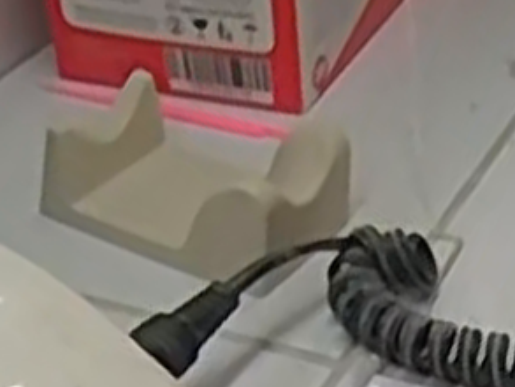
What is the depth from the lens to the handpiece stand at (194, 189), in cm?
41.5
